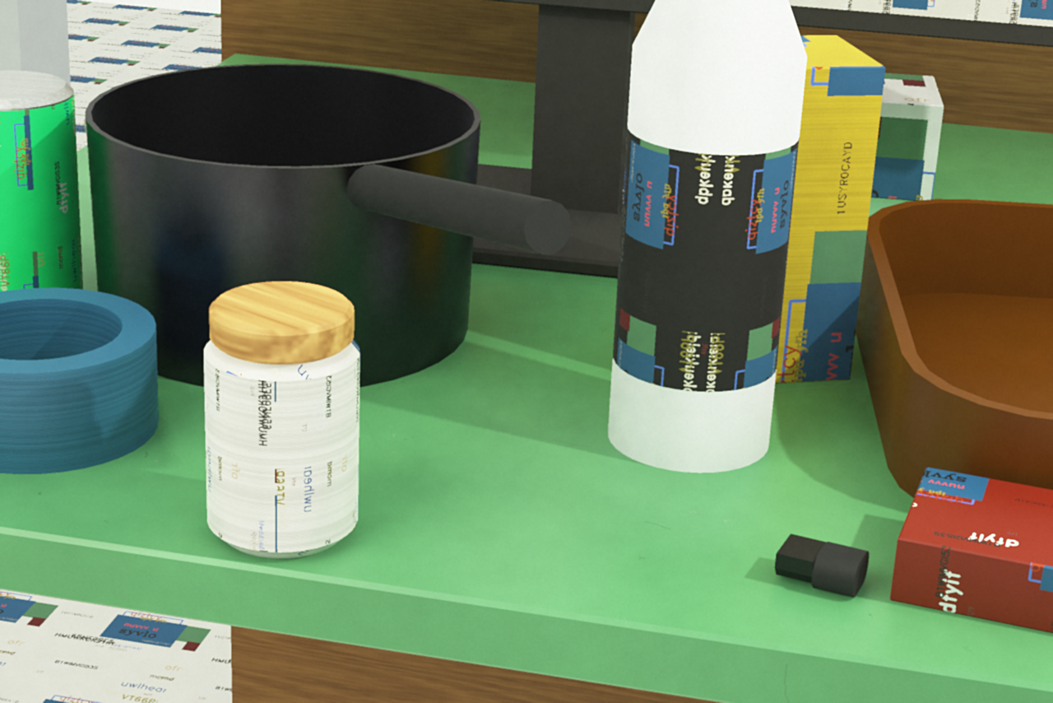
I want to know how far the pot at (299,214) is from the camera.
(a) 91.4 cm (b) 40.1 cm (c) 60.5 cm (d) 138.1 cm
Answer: (a) 91.4 cm
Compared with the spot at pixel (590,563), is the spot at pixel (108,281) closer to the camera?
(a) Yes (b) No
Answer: (b) No
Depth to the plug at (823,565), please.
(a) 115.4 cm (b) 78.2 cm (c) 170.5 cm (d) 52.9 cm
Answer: (b) 78.2 cm
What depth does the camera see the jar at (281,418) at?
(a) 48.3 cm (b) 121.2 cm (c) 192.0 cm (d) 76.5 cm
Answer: (d) 76.5 cm
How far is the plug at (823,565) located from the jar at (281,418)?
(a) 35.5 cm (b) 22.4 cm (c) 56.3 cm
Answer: (b) 22.4 cm
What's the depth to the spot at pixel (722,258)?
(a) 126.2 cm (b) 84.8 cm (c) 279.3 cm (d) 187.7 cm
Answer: (b) 84.8 cm
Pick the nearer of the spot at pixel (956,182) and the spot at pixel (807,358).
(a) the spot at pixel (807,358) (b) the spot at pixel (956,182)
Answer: (a) the spot at pixel (807,358)
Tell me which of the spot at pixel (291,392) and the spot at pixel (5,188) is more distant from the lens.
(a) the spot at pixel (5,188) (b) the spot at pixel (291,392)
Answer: (a) the spot at pixel (5,188)
